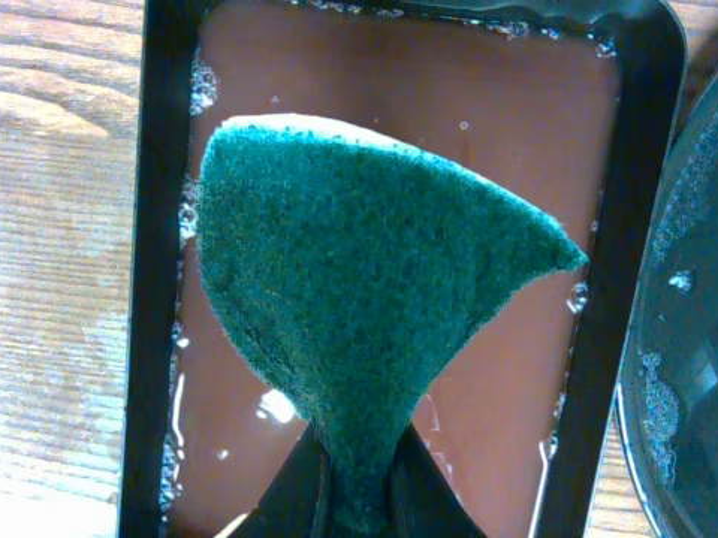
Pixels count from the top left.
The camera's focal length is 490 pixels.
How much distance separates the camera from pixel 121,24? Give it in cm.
20.8 centimeters
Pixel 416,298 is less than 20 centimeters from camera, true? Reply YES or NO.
YES
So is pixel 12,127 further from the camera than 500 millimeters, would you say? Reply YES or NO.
NO
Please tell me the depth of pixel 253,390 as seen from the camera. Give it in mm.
223 millimeters
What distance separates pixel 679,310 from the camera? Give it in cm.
21.2 centimeters
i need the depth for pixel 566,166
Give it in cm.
20.2 centimeters
